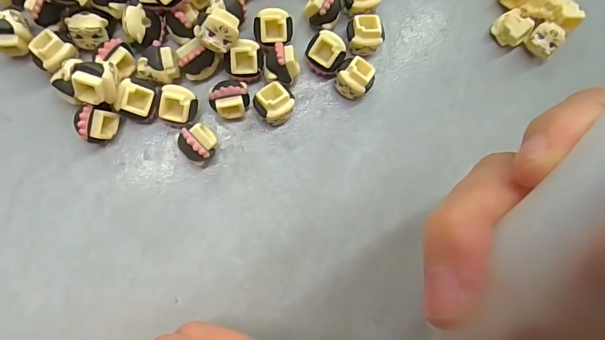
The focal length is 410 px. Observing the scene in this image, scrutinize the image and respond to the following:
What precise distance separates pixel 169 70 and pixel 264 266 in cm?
9.0

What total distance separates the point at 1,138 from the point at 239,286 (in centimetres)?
11.5

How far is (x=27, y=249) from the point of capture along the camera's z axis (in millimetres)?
163

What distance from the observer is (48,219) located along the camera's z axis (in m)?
0.164

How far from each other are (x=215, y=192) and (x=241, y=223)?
0.017 metres

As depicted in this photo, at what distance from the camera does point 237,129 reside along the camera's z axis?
6.95 inches

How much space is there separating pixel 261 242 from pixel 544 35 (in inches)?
6.29

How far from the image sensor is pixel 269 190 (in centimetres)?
17.6

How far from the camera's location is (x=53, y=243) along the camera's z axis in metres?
0.164

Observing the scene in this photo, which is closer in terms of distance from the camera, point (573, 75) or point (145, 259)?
point (145, 259)

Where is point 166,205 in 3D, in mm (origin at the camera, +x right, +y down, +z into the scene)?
(-57, 15, 171)

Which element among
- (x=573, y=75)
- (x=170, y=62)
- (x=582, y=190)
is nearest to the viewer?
(x=582, y=190)

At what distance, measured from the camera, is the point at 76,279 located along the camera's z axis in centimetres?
16.4

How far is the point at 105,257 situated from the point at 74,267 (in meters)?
0.012

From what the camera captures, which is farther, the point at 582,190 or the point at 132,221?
the point at 132,221

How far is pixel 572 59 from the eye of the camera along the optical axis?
20.3 centimetres

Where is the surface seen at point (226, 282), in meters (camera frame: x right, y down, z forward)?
(-0.032, 0.047, 0.171)

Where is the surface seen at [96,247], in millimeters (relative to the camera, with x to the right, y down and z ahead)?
(-84, 32, 166)

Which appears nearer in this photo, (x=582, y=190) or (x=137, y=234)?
(x=582, y=190)

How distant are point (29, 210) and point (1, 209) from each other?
0.010m

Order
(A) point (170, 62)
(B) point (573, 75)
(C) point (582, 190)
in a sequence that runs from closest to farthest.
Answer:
(C) point (582, 190) < (A) point (170, 62) < (B) point (573, 75)

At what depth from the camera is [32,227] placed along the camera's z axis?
0.535ft

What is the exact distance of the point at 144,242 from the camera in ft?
0.553
